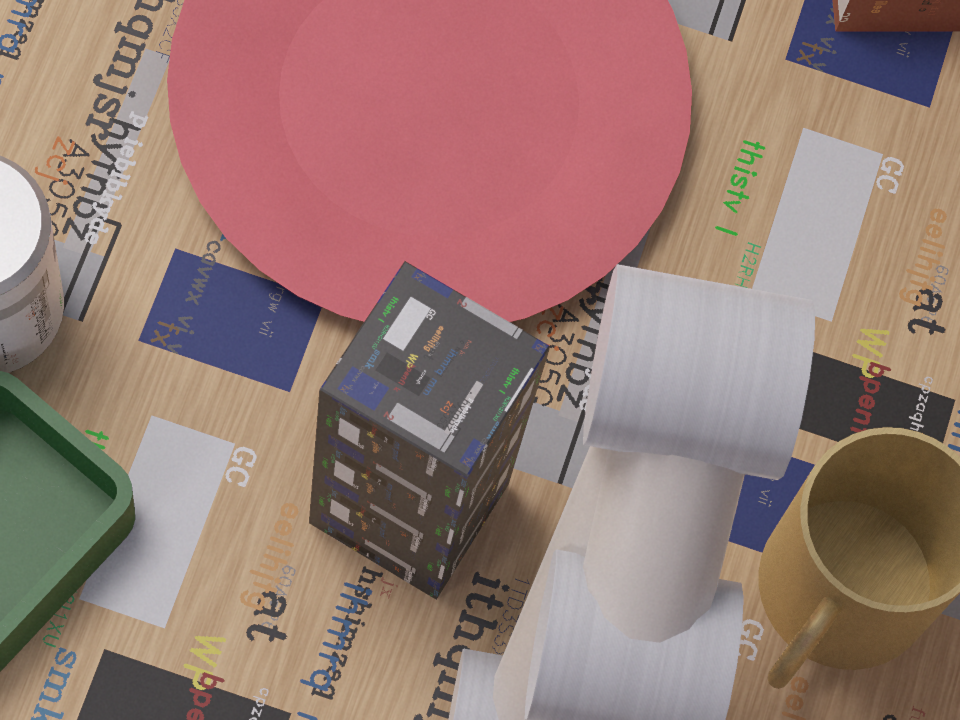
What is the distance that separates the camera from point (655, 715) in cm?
113.5

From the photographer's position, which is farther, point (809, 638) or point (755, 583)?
point (755, 583)

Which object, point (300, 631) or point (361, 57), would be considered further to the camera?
point (361, 57)

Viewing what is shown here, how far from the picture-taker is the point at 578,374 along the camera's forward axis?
4.571 ft

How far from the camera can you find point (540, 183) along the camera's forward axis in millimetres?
1422

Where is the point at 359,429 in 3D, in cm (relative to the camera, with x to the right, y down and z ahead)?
(-5.1, 2.9, 118.7)

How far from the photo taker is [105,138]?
1.415m

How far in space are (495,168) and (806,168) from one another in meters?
0.160

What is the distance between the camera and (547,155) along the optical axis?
142.7 centimetres

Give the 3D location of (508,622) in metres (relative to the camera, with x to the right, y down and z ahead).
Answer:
(0.014, 0.125, 1.348)

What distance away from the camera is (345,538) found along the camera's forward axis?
1.343m

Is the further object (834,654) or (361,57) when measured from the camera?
(361,57)

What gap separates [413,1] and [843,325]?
0.275 metres

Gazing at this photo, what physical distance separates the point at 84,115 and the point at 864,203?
1.301 ft

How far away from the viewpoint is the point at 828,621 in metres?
1.262

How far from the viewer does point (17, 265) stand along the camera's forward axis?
50.08 inches

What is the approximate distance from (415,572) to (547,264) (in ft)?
0.573

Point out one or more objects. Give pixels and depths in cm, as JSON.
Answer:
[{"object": "mug", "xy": [870, 547], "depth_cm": 137.1}]
